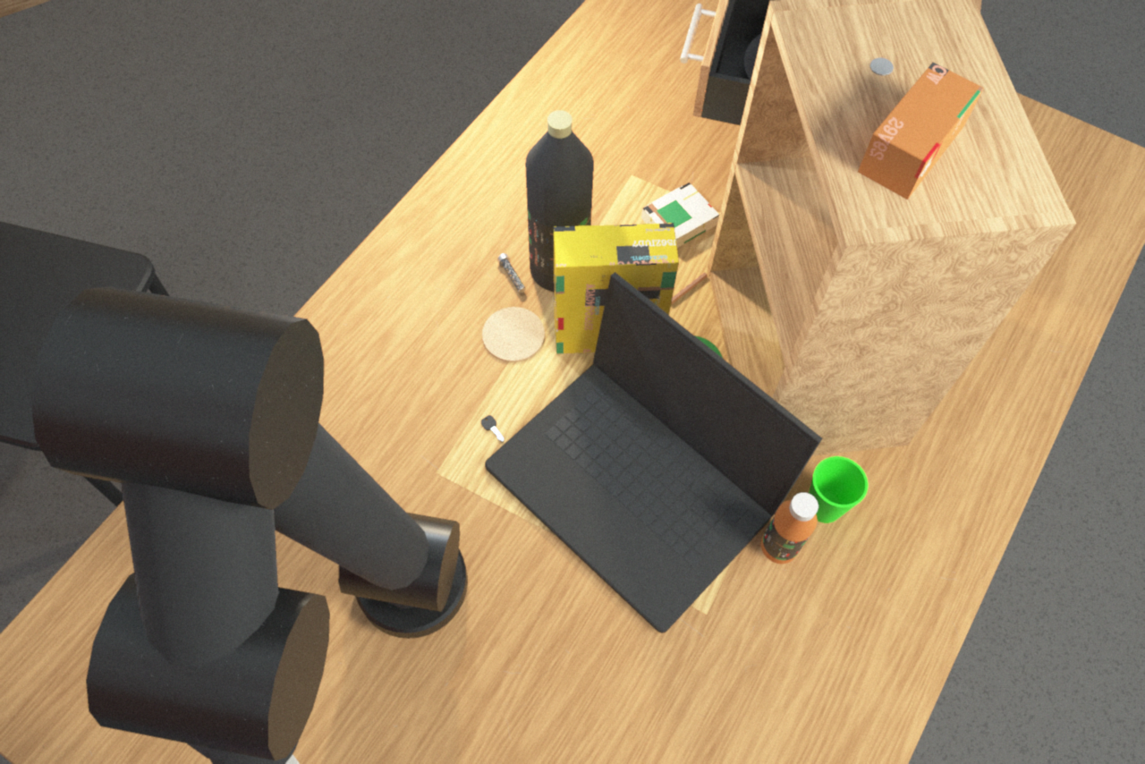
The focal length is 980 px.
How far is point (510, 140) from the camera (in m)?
1.572
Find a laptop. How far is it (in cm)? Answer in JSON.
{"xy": [655, 460], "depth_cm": 129.9}
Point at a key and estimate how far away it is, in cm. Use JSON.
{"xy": [491, 426], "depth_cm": 132.8}
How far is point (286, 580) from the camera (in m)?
1.229
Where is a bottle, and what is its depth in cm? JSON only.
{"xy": [555, 191], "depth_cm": 123.4}
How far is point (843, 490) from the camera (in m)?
1.269
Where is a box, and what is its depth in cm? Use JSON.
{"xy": [920, 130], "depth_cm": 87.6}
